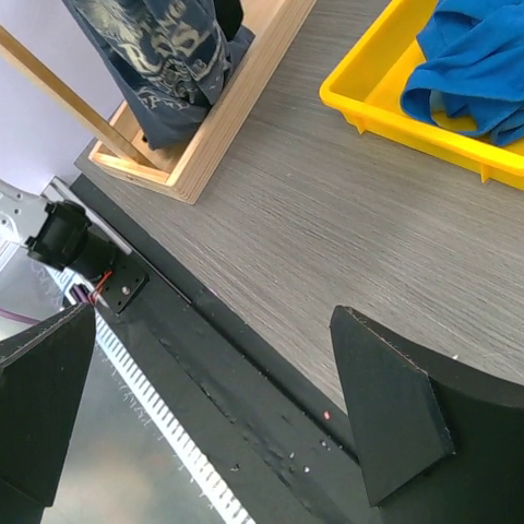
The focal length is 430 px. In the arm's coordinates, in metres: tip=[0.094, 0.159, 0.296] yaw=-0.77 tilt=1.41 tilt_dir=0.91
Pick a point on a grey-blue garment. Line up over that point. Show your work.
Grey-blue garment: pixel (167, 54)
Spot straight below the gripper: (398, 421)
Offset right in the picture ≈ -0.147 m
Offset up in the picture ≈ 0.395 m
Picture right, in the arm's axes = (cos(yaw), sin(yaw)) = (cos(-0.77), sin(-0.77)) = (0.718, -0.696)
Picture up, in the arm's axes = (-sin(yaw), cos(yaw)) = (0.696, 0.718)
Move = offset right * picture right + offset up * picture up = -0.147 * (0.718, -0.696) + 0.395 * (0.696, 0.718) = (0.169, 0.386) m
Target = tip + move = (0.094, 0.159) + (0.169, 0.386) = (0.263, 0.545) m
Distance to move = sqrt(0.169^2 + 0.386^2) = 0.421 m
Already lined up (within 0.02 m)? 0.421 >= 0.02, so no
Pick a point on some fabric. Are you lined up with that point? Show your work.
Fabric: pixel (495, 54)
Spot straight below the gripper: (398, 421)
Offset right in the picture ≈ 0.149 m
Offset up in the picture ≈ 0.271 m
Picture right, in the arm's axes = (cos(yaw), sin(yaw)) = (cos(-0.77), sin(-0.77)) = (0.718, -0.696)
Picture up, in the arm's axes = (-sin(yaw), cos(yaw)) = (0.696, 0.718)
Move = offset right * picture right + offset up * picture up = 0.149 * (0.718, -0.696) + 0.271 * (0.696, 0.718) = (0.296, 0.091) m
Target = tip + move = (0.094, 0.159) + (0.296, 0.091) = (0.390, 0.250) m
Distance to move = sqrt(0.296^2 + 0.091^2) = 0.310 m
Lined up (within 0.02 m)? 0.310 >= 0.02, so no
